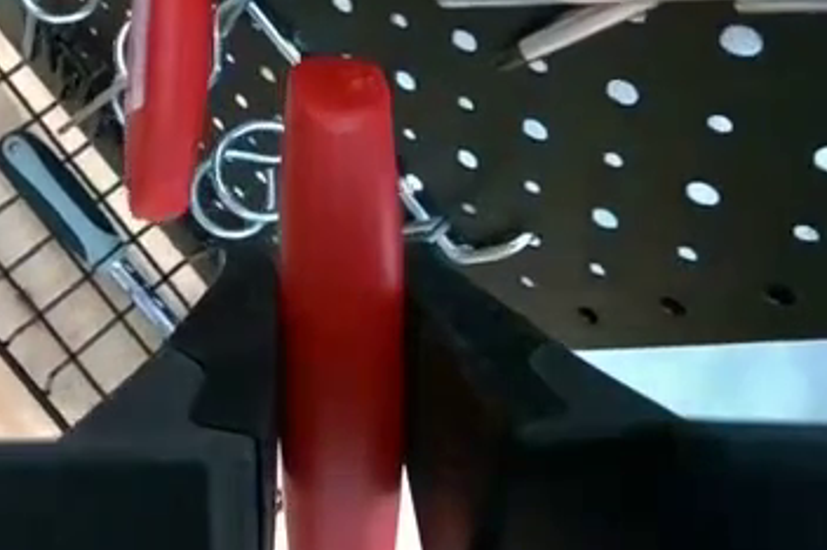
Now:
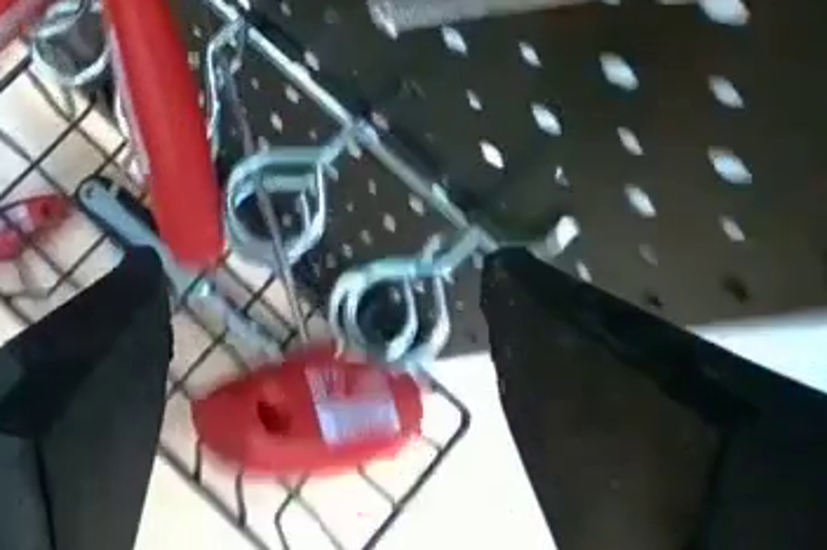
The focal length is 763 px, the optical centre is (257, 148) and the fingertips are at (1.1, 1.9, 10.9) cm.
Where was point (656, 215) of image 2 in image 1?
[616, 231]
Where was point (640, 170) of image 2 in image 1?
[613, 186]
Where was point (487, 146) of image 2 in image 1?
[464, 152]
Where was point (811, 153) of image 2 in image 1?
[780, 183]
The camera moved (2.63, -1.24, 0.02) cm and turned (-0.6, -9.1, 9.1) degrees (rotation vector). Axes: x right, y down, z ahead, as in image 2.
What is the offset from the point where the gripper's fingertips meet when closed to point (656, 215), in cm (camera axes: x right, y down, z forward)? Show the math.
In image 1: (616, 231)
Lens distortion: small
With the camera's turn undone = (616, 231) rotated by (0.6, 9.1, -9.1) degrees = (786, 157)
Shift in x = 786 - 656 = 130 px
Pixels from centre = 786 - 257 = 529 px
Depth = (focal length * move right - pixels from centre * move ahead) / shift = (763 * 2.63 - 529 * 0.02) / 130 = (2006.69 - 10.58) / 130 = 1996.11 / 130 = 15.4 cm
Right of the camera = (x - centre x) * depth / focal length = (656 - 257) * 15.4 / 763 = 8.1 cm
Down from the camera = (y - centre y) * depth / focal length = (215 - 148) * 15.4 / 763 = 1.4 cm
Offset = (right, down, depth) - fingertips = (8.1, 1.4, 15.4) - (1.1, 1.9, 10.9) = (7.0, -0.5, 4.5) cm
Between the fingers? no
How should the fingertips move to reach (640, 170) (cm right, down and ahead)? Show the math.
In image 1: (613, 186)
Lens distortion: small
With the camera's turn undone = (613, 186) rotated by (0.6, 9.1, -9.1) degrees = (774, 109)
Shift in x = 774 - 640 = 134 px
Pixels from centre = 774 - 257 = 517 px
Depth = (focal length * move right - pixels from centre * move ahead) / shift = (763 * 2.63 - 517 * 0.02) / 134 = (2006.69 - 10.34) / 134 = 1996.35 / 134 = 14.9 cm
Right of the camera = (x - centre x) * depth / focal length = (640 - 257) * 14.9 / 763 = 7.5 cm
Down from the camera = (y - centre y) * depth / focal length = (170 - 148) * 14.9 / 763 = 0.4 cm
Offset = (right, down, depth) - fingertips = (7.5, 0.4, 14.9) - (1.1, 1.9, 10.9) = (6.4, -1.5, 4.0) cm
Between the fingers? no
